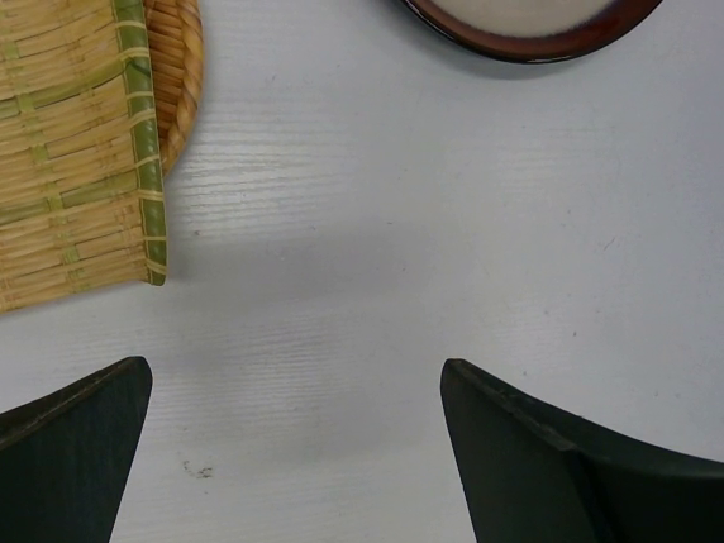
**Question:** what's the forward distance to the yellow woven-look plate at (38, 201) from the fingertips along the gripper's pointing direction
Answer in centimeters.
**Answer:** The yellow woven-look plate at (38, 201) is 7.6 cm ahead.

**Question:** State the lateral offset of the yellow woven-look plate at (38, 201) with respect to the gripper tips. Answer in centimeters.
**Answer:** Estimate: 10.5 cm left.

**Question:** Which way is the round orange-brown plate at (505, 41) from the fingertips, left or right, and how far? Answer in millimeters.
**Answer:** Should be 101 mm right.

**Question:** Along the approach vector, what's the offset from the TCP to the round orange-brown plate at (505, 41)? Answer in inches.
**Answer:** 7.1 in in the pointing direction.

